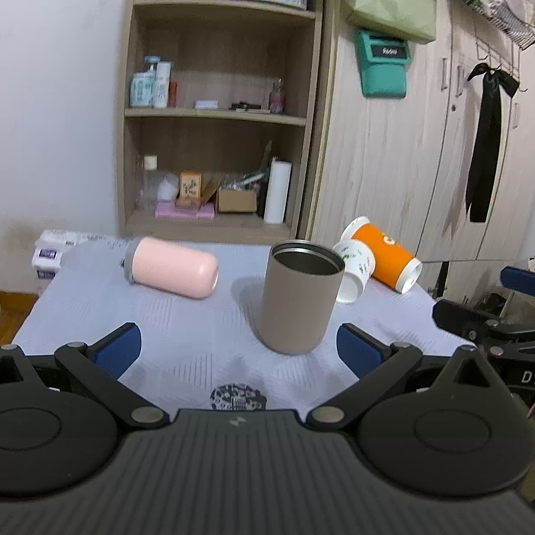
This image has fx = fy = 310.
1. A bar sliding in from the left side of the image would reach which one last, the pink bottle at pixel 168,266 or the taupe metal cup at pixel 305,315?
the taupe metal cup
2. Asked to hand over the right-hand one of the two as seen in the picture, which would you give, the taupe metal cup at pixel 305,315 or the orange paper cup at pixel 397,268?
the orange paper cup
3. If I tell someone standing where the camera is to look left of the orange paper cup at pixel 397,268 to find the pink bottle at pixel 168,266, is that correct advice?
yes
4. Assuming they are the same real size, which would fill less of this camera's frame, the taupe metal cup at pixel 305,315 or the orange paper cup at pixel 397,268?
the orange paper cup
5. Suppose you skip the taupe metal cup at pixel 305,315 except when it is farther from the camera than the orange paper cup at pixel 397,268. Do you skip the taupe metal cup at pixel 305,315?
yes
